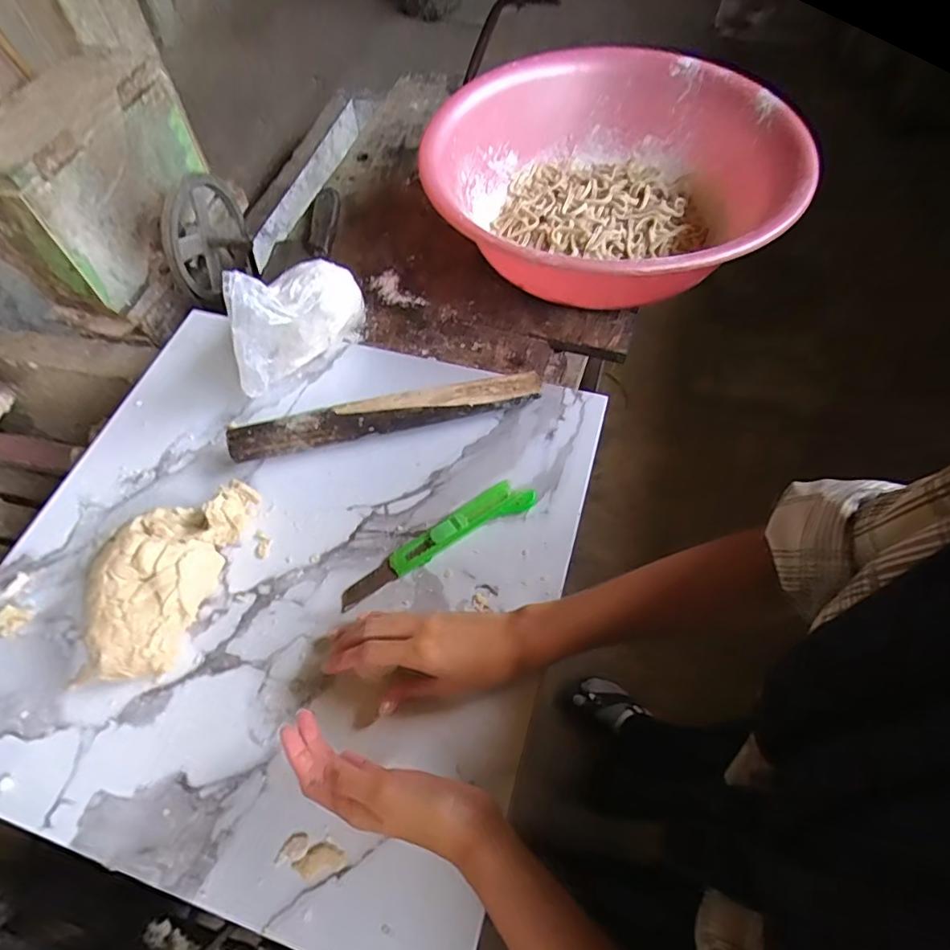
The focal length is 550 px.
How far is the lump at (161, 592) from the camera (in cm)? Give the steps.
Edge pixels: (232, 481), (120, 681)
Physical size across the line of sight ≈ 19.4 cm
Size in pixels = sqrt((232 - 120)^2 + (681 - 481)^2) = 229 px
Depth = focal length * physical size / size in pixels = 550 * 19.4 / 229 = 46.6 cm
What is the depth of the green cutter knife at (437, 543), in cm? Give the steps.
Edge pixels: (343, 594), (533, 488)
Physical size across the line of sight ≈ 19.4 cm
Size in pixels = sqrt((533 - 343)^2 + (594 - 488)^2) = 218 px
Depth = focal length * physical size / size in pixels = 550 * 19.4 / 218 = 48.9 cm
